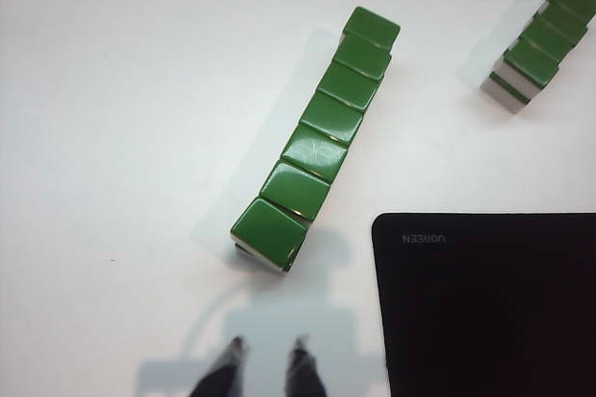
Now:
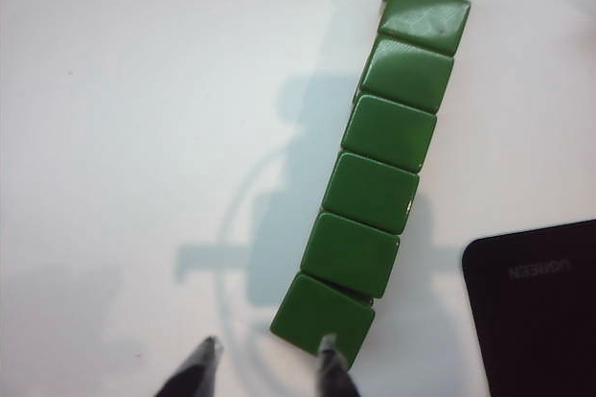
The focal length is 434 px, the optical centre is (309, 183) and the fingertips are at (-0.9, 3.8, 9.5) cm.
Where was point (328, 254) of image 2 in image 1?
[279, 187]
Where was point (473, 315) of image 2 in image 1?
[376, 265]
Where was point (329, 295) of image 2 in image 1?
[277, 214]
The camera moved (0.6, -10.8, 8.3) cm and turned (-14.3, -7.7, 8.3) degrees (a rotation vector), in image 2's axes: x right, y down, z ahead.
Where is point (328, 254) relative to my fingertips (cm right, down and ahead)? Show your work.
In image 1: (279, 187)
Lens distortion: small
Corrected for the turn = (279, 187) rotated by (14.3, 7.7, -8.3) degrees = (330, 77)
Disparity in y = 77 − 254 = -177 px
Pixels from centre = 77 − 183 = -106 px
Depth = (focal length × move down − pixels from centre × move ahead) ÷ disparity = (434 × (-10.8) − (-106) × 8.3) ÷ (-177) = (-4687.2 − (-879.8)) ÷ (-177) = -3807.4 ÷ (-177) = 21.5 cm
Right of the camera = (x − centre x) × depth ÷ focal length = (328 − 309) × 21.5 ÷ 434 = 0.9 cm
Down from the camera = (y − centre y) × depth ÷ focal length = (254 − 183) × 21.5 ÷ 434 = 3.5 cm
From the fingertips = (right, down, depth) − fingertips = (0.9, 3.5, 21.5) − (-0.9, 3.8, 9.5) = (1.8, -0.3, 12.0) cm
Is that point where the fingertips would close? no
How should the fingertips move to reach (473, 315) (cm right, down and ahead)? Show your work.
In image 1: (376, 265)
Lens distortion: small
Corrected for the turn = (376, 265) rotated by (14.3, 7.7, -8.3) degrees = (440, 142)
Disparity in y = 142 − 315 = -173 px
Pixels from centre = 142 − 183 = -41 px
Depth = (focal length × move down − pixels from centre × move ahead) ÷ disparity = (434 × (-10.8) − (-41) × 8.3) ÷ (-173) = (-4687.2 − (-340.3)) ÷ (-173) = -4346.9 ÷ (-173) = 25.1 cm
Right of the camera = (x − centre x) × depth ÷ focal length = (473 − 309) × 25.1 ÷ 434 = 9.5 cm
Down from the camera = (y − centre y) × depth ÷ focal length = (315 − 183) × 25.1 ÷ 434 = 7.6 cm
From the fingertips = (right, down, depth) − fingertips = (9.5, 7.6, 25.1) − (-0.9, 3.8, 9.5) = (10.4, 3.8, 15.6) cm
Is that point where the fingertips would close? no
